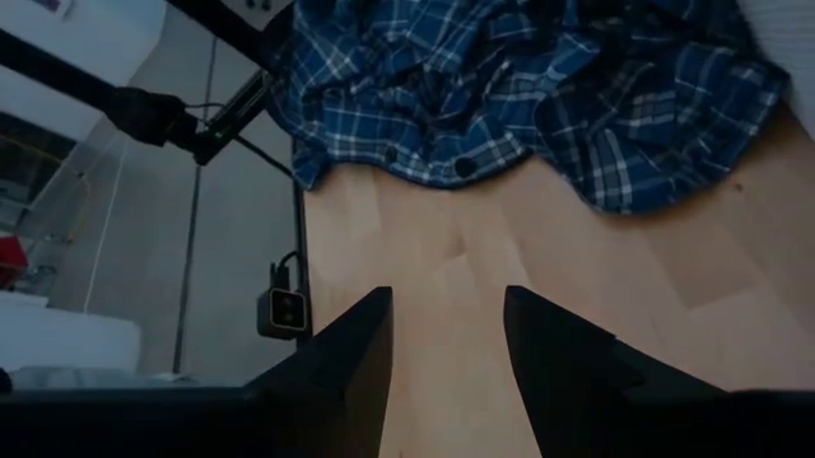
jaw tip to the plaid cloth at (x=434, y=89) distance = 31.7 centimeters
